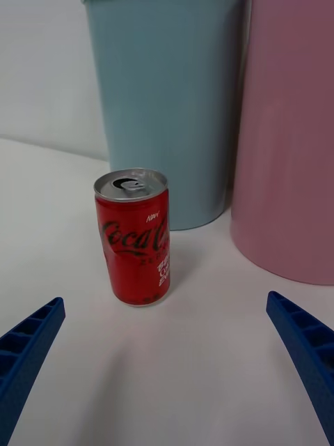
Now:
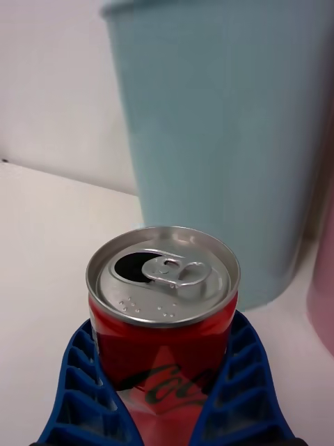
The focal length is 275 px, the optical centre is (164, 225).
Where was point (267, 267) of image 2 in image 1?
[198, 193]
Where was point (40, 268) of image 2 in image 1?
[22, 206]
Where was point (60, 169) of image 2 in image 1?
[39, 139]
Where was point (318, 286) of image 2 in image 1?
[233, 205]
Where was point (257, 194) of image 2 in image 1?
[186, 130]
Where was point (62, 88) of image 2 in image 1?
[44, 62]
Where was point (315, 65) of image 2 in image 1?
[217, 41]
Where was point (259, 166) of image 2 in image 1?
[186, 108]
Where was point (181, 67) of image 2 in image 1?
[133, 36]
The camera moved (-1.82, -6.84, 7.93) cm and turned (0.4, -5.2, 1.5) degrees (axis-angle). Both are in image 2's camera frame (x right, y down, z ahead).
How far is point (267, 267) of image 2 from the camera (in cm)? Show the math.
Match in image 1: (198, 193)
Lens distortion: small
With the camera's turn undone = (198, 193) rotated by (-0.4, 5.2, -1.5) degrees = (223, 193)
Parallax in y = 193 - 267 = -74 px
Pixels from centre = 193 - 225 = -32 px
Depth = (focal length × move down - pixels from centre × move ahead) / parallax = (275 × (-6.84) - (-32) × 7.93) / (-74) = (-1881 - (-253.76)) / (-74) = -1627.24 / (-74) = 22.0 cm
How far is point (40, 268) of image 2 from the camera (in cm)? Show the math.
Match in image 1: (22, 206)
Lens distortion: small
With the camera's turn undone = (22, 206) rotated by (-0.4, 5.2, -1.5) degrees = (52, 212)
Parallax in y = 212 - 268 = -56 px
Pixels from centre = 212 - 225 = -13 px
Depth = (focal length × move down - pixels from centre × move ahead) / parallax = (275 × (-6.84) - (-13) × 7.93) / (-56) = (-1881 - (-103.09)) / (-56) = -1777.91 / (-56) = 31.7 cm
